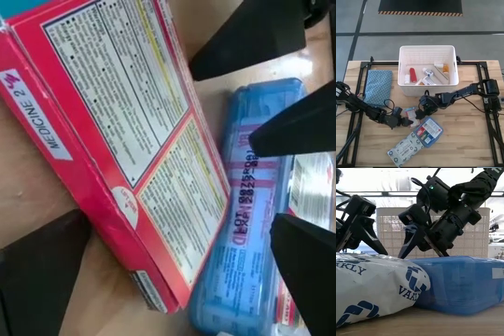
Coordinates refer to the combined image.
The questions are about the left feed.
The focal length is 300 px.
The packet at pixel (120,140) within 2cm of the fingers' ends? Nope
